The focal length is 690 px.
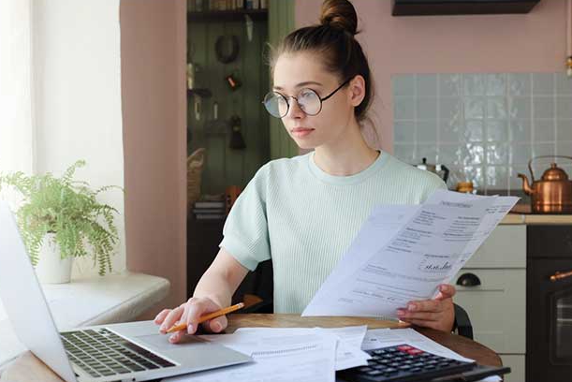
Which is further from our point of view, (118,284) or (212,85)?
(212,85)

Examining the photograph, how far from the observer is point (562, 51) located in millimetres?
3854

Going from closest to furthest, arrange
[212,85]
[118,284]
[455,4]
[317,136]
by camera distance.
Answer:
1. [317,136]
2. [118,284]
3. [455,4]
4. [212,85]

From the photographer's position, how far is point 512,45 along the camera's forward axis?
3.88 metres

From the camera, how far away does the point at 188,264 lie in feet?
12.8

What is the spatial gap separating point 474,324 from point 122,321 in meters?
1.93

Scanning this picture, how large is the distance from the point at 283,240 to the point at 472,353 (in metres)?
0.68

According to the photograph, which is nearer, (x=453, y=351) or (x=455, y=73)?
(x=453, y=351)

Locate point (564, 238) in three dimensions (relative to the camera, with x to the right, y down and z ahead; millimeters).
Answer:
(1272, 216, 3167)

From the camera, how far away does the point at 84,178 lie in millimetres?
2388

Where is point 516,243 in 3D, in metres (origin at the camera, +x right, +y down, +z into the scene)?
(1.05, 0.24, 3.18)

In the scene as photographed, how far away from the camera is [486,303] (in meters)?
3.20

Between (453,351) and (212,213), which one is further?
(212,213)

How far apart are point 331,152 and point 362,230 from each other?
2.14 ft

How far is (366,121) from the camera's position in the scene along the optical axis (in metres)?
1.82

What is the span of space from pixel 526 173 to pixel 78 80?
2.56 metres

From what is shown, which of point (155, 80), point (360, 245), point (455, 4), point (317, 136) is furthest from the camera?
point (455, 4)

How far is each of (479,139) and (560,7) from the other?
0.84 metres

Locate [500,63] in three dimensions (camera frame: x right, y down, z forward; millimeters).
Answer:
(1200, -715, 3887)

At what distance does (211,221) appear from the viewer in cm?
383

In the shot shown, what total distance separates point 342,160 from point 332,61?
24cm

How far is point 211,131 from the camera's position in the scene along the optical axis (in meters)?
4.60

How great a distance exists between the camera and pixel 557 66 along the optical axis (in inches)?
152
